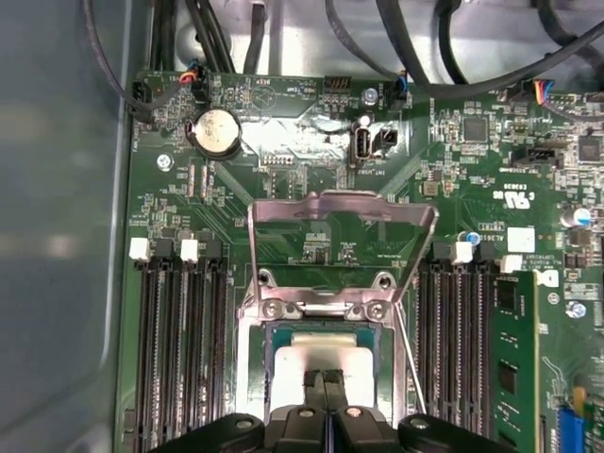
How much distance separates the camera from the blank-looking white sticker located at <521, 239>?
Roughly 17.9 cm from the viewpoint.

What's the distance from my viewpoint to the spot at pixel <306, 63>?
About 19.4 cm from the camera.

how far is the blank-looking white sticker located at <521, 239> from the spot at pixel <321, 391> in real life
Looks like 12.2 cm.

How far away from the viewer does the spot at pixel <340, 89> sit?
Around 17.7 cm.

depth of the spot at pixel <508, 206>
18.0 cm, roughly.

